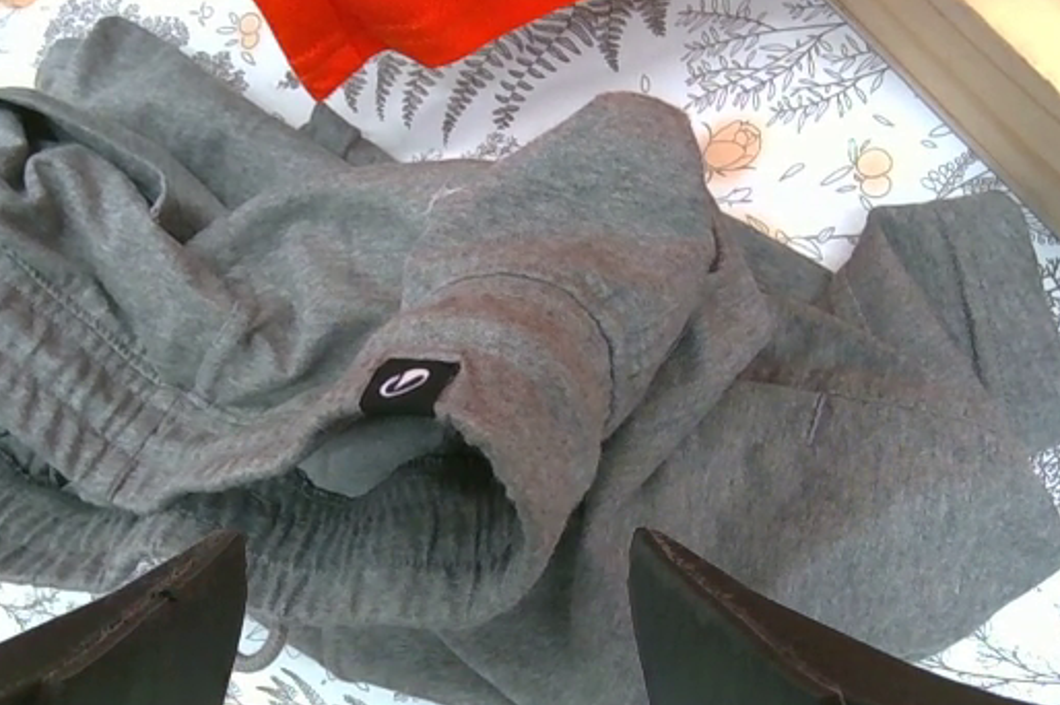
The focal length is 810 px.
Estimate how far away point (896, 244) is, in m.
0.235
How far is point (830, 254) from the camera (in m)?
0.259
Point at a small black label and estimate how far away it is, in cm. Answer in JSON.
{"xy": [405, 384], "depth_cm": 15.7}
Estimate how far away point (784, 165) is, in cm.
26.6
